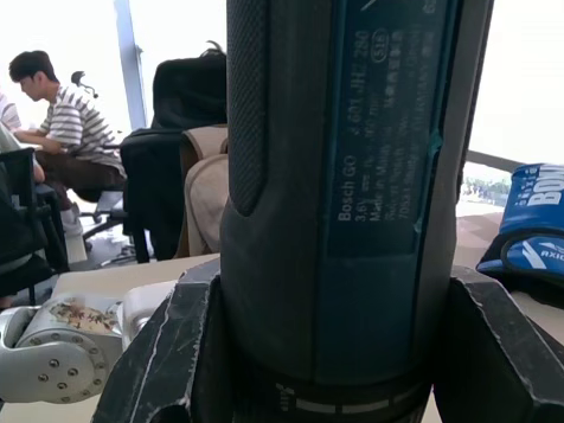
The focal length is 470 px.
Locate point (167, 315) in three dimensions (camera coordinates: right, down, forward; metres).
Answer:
(-0.016, 0.015, 0.068)

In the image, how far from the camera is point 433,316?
71mm

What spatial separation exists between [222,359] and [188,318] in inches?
0.39

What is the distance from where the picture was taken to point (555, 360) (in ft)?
0.193

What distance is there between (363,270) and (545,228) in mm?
576

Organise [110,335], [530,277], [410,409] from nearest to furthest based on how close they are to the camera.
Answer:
[410,409] < [110,335] < [530,277]

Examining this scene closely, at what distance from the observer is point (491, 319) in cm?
6.5

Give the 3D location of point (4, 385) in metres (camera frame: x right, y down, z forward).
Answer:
(-0.164, 0.103, 0.278)

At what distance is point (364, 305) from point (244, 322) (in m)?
0.019

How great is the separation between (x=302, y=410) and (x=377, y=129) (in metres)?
0.044

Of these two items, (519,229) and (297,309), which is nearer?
(297,309)

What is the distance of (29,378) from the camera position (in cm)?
27.8

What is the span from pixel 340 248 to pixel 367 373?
0.021 m

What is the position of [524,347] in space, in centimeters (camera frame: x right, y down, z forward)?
(3.2, 1.8, 6.0)

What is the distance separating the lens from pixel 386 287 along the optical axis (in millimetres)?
63

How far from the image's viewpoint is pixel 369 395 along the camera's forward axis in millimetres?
70

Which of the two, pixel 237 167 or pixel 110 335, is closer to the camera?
pixel 237 167

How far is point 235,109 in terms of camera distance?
0.209 ft

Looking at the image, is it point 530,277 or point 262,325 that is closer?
point 262,325

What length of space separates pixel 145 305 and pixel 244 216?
6.26 inches

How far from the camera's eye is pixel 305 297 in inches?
2.49

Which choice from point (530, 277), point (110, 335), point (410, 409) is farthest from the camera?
point (530, 277)

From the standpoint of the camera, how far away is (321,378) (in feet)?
0.224
